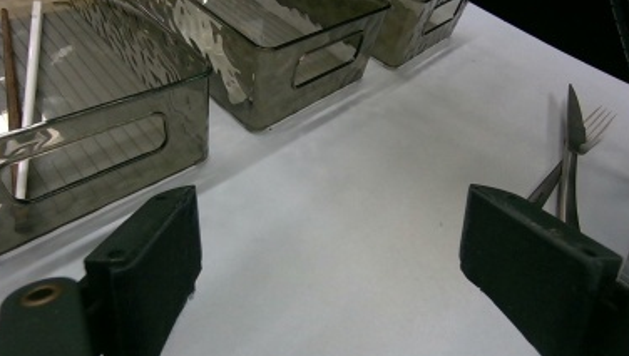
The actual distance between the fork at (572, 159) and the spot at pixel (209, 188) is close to 13.1 in.
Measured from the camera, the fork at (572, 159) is 13.8 in away.
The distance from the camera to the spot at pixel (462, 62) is 17.3 in.
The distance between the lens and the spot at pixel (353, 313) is 8.4 in.
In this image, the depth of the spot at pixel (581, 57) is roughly 23.8 in.
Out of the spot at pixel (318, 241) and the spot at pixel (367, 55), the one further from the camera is the spot at pixel (367, 55).
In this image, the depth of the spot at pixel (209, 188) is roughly 9.7 in.
